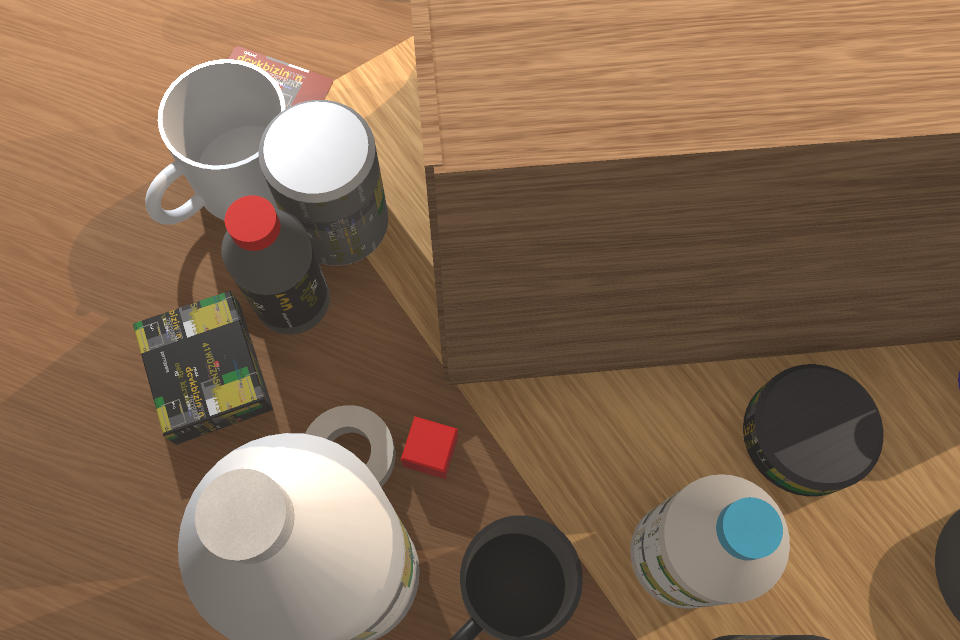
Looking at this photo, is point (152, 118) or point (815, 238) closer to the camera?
point (815, 238)

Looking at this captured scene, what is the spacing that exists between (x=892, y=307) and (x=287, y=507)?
417mm

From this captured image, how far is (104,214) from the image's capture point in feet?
2.219

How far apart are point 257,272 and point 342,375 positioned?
117mm

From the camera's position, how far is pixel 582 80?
14.12 inches

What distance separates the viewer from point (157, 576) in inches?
23.28

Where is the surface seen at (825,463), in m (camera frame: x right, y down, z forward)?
(0.223, 0.093, 0.585)

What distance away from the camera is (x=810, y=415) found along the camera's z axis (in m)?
0.595

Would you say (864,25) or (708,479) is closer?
(864,25)

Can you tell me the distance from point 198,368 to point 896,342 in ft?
1.594

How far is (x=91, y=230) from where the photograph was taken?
26.45 inches

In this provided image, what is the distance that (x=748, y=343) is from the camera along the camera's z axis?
607 millimetres

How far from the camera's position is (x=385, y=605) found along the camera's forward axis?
0.432 metres

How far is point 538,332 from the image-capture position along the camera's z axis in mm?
541

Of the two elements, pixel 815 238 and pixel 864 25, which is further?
pixel 815 238

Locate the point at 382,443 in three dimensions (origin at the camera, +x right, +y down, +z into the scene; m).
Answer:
(-0.065, 0.082, 0.603)

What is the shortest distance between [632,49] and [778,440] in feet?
1.057
